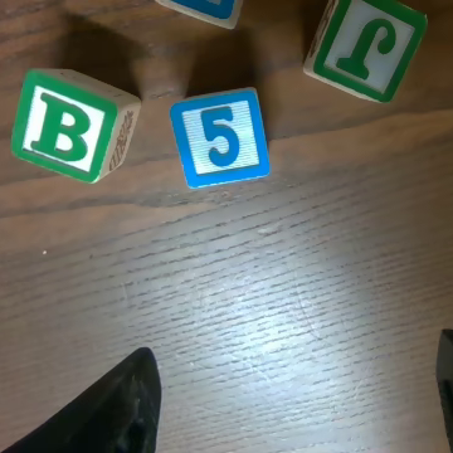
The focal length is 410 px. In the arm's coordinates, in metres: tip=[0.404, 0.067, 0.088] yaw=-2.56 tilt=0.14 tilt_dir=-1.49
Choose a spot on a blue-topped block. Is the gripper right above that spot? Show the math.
Blue-topped block: at (218, 125)
Spot straight below the gripper: (272, 238)
Offset right in the image ≈ -0.019 m
Offset up in the image ≈ 0.053 m
Image right, in the arm's axes = (cos(yaw), sin(yaw)) = (cos(-2.56), sin(-2.56)) = (-0.836, -0.549)
Image up, in the arm's axes = (-sin(yaw), cos(yaw)) = (0.549, -0.836)
Move = offset right × image right + offset up × image up = -0.019 × (-0.836, -0.549) + 0.053 × (0.549, -0.836) = (0.045, -0.034) m
Target = tip + move = (0.404, 0.067) + (0.045, -0.034) = (0.449, 0.033) m
Length of the move = √(0.045² + (-0.034)²) = 0.056 m
Lined up (within 0.02 m)? 0.056 ≥ 0.02, so no
